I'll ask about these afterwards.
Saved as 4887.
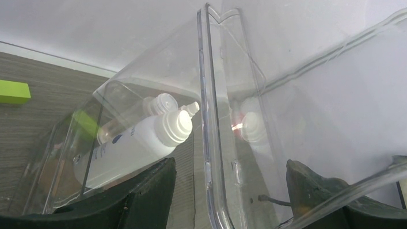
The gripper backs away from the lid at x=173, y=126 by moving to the right.
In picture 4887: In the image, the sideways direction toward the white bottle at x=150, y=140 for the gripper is left.
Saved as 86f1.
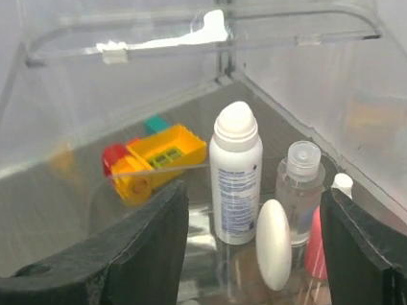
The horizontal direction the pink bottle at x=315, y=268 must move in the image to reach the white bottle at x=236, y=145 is left.
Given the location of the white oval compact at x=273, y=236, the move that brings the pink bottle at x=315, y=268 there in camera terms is 0.04 m to the left, 0.04 m up and 0.06 m back.
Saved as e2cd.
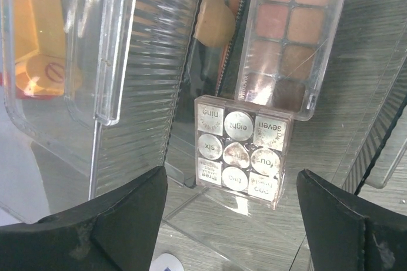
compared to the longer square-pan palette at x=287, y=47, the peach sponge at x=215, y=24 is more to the left in this shot.
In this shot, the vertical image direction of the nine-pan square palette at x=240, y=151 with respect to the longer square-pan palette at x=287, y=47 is down.
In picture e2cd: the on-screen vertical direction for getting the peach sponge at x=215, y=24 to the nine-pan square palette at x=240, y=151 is down
